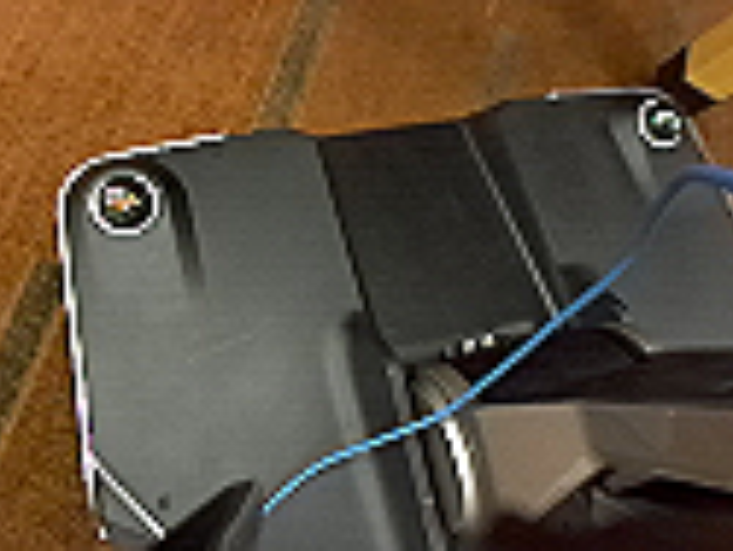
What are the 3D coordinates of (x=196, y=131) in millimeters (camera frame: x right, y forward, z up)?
(-243, 745, 205)

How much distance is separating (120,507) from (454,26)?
855mm

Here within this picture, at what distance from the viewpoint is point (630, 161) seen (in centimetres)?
56.4

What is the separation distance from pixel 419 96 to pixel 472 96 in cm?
9.3

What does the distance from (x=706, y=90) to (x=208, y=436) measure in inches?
37.63

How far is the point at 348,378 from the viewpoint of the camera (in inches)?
16.47

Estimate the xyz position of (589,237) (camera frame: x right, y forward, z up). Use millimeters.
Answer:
(213, 525, 37)

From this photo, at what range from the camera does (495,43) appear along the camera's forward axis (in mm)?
919

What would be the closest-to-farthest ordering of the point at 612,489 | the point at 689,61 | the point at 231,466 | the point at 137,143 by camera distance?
the point at 612,489, the point at 231,466, the point at 137,143, the point at 689,61

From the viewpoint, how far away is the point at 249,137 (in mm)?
477

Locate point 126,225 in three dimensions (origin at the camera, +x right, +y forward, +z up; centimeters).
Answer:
(-19.6, 42.2, 4.1)

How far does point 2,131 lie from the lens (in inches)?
26.63

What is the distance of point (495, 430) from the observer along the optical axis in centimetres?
34.1

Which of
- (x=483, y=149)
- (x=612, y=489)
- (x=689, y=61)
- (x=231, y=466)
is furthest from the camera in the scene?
(x=689, y=61)

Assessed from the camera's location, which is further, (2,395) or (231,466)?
(2,395)

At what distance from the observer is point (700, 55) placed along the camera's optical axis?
0.894 m

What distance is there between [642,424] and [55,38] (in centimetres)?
83.4

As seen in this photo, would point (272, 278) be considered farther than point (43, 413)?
No

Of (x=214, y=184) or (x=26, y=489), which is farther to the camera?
(x=26, y=489)

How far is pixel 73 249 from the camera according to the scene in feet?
1.355

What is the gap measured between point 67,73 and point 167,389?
1.812ft

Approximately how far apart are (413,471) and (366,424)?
49 mm

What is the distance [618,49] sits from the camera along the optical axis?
98.4 cm
